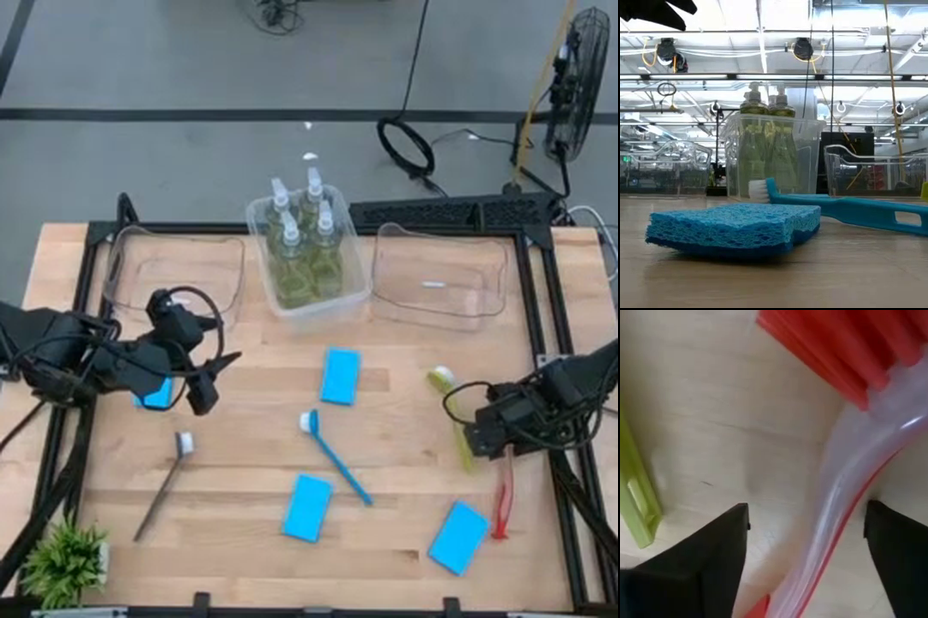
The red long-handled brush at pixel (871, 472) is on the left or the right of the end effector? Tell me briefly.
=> Right, I think.
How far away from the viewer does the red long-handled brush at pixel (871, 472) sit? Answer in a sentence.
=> That's 8.6 cm.
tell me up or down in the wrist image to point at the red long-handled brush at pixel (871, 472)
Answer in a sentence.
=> Move up in the image.
